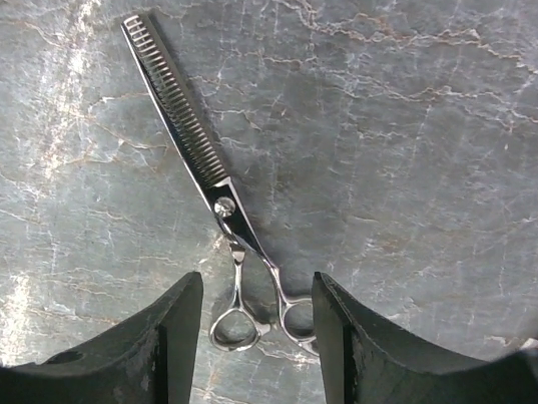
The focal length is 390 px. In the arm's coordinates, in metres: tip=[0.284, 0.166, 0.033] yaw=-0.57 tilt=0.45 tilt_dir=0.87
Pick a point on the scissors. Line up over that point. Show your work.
Scissors: pixel (189, 134)
Where the gripper would land: (254, 257)
Gap right in the picture ≈ -0.023 m
Gap up in the picture ≈ 0.052 m
Picture right, in the arm's axes = (cos(yaw), sin(yaw)) = (cos(-0.57), sin(-0.57)) = (0.842, -0.540)
Picture up, in the arm's axes = (-sin(yaw), cos(yaw)) = (0.540, 0.842)
Move = gap right · picture right + gap up · picture up = -0.023 · (0.842, -0.540) + 0.052 · (0.540, 0.842) = (0.009, 0.056) m
Goal = tip + move = (0.284, 0.166) + (0.009, 0.056) = (0.293, 0.222) m
Length of the move = √(0.009² + 0.056²) = 0.057 m
Lined up already (within 0.02 m)? 0.057 ≥ 0.02, so no
